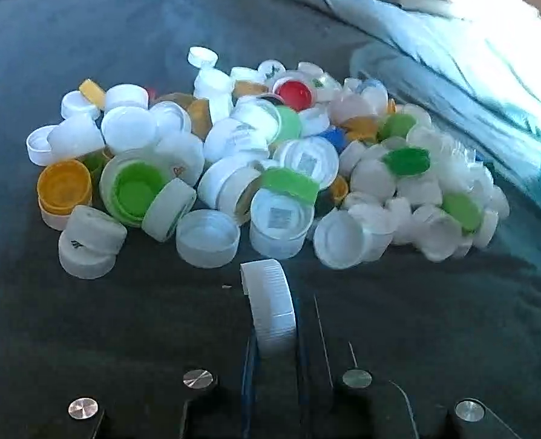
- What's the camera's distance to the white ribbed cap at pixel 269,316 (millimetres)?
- 109 mm.
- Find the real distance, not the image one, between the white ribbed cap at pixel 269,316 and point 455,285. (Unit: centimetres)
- 17.1 cm.
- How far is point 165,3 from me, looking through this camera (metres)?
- 0.475 m.
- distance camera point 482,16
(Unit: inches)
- 37.2 in.
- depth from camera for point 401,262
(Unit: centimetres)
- 22.2 cm.
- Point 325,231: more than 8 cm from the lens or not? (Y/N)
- Y.
